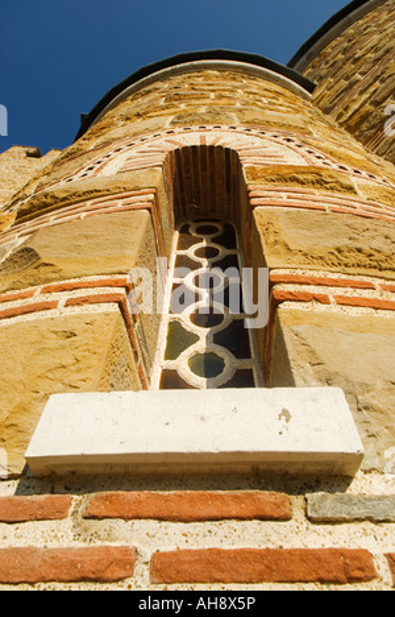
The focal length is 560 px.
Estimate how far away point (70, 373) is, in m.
0.873
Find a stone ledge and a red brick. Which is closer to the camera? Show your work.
Stone ledge: pixel (196, 433), depth ≈ 69.5 cm
Red brick: pixel (262, 564), depth ≈ 61.8 cm
Comparison: 61.8 < 69.5
Closer: red brick
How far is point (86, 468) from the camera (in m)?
0.704
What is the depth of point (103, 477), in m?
0.709
